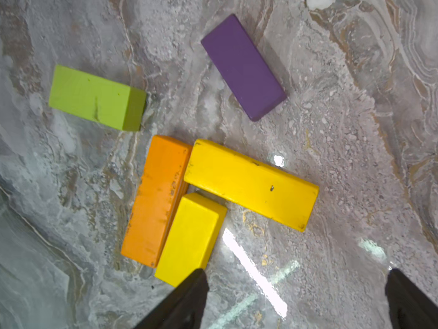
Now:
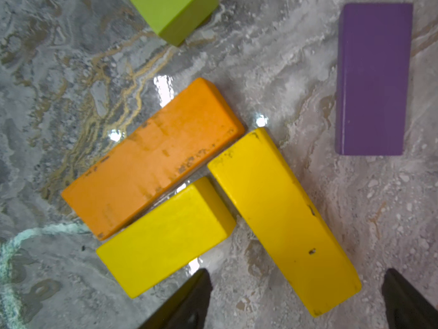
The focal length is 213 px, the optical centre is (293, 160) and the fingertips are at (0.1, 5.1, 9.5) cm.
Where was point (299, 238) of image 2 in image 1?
[258, 185]
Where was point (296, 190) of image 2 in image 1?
[240, 158]
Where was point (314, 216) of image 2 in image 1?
[259, 165]
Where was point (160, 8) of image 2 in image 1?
[116, 116]
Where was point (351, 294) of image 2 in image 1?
[315, 199]
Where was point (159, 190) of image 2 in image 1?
[167, 213]
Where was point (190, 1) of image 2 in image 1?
[128, 101]
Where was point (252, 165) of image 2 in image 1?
[207, 162]
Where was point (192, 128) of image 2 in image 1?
[164, 165]
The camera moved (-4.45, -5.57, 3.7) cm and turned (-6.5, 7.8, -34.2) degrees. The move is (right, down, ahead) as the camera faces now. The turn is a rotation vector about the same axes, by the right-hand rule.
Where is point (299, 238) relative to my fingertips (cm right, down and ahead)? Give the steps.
In image 1: (258, 185)
Lens distortion: small
Corrected for the turn = (258, 185) rotated by (6.5, -7.8, 34.2) degrees = (228, 129)
Parallax in y = 129 - 238 = -109 px
Pixels from centre = 129 - 160 = -31 px
Depth = (focal length * move down - pixels from centre * move ahead) / parallax = (213 * (-5.57) - (-31) * 3.7) / (-109) = (-1186.41 - (-114.7)) / (-109) = -1071.71 / (-109) = 9.8 cm
Right of the camera ≈ 0.3 cm
Down from the camera ≈ 3.4 cm
Offset = (right, down, depth) - fingertips = (0.3, 3.4, 9.8) - (0.1, 5.1, 9.5) = (0.2, -1.7, 0.3) cm
Would the fingertips close on that exact spot? maybe
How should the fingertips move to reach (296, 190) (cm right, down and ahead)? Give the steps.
In image 1: (240, 158)
Lens distortion: small
Corrected for the turn = (240, 158) rotated by (6.5, -7.8, 34.2) degrees = (227, 94)
Parallax in y = 94 - 190 = -96 px
Pixels from centre = 94 - 160 = -66 px
Depth = (focal length * move down - pixels from centre * move ahead) / parallax = (213 * (-5.57) - (-66) * 3.7) / (-96) = (-1186.41 - (-244.2)) / (-96) = -942.21 / (-96) = 9.8 cm
Right of the camera = (x - centre x) * depth / focal length = (296 - 293) * 9.8 / 213 = 0.1 cm
Down from the camera = (y - centre y) * depth / focal length = (190 - 160) * 9.8 / 213 = 1.4 cm
Offset = (right, down, depth) - fingertips = (0.1, 1.4, 9.8) - (0.1, 5.1, 9.5) = (0.0, -3.7, 0.3) cm
Would the fingertips close on that exact spot? no
